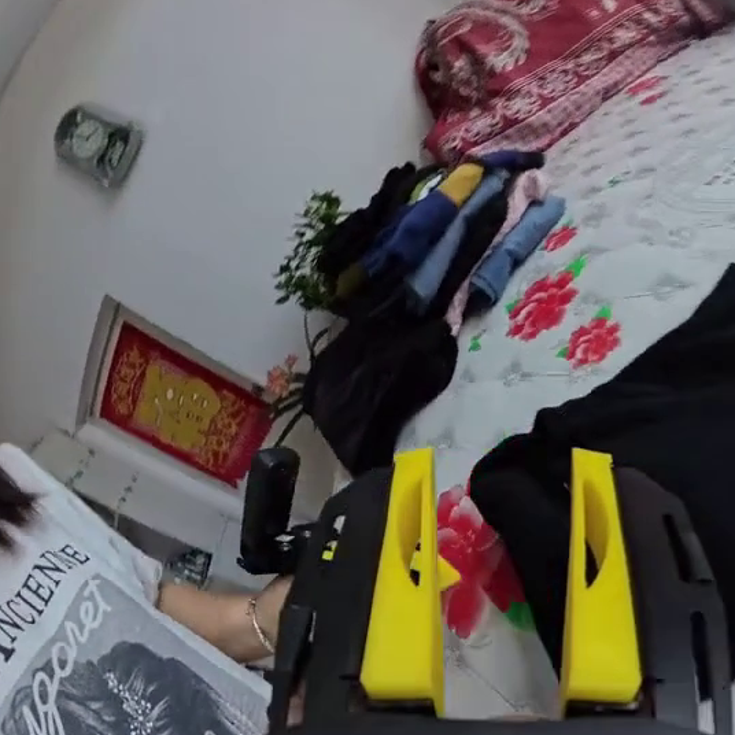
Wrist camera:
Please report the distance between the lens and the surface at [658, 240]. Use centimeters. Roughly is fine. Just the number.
36
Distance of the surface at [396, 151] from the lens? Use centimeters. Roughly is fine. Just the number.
138
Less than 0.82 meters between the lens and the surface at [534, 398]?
Yes
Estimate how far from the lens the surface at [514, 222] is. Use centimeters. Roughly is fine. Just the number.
58
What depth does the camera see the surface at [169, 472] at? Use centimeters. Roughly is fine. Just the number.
227
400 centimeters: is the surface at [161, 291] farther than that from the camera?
No
